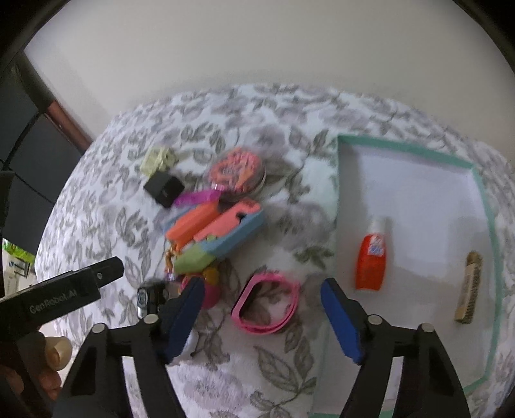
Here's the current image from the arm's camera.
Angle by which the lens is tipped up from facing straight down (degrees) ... 32 degrees
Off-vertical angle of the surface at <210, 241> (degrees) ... 72 degrees
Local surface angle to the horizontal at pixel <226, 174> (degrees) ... 3 degrees
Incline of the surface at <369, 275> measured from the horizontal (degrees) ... 4 degrees
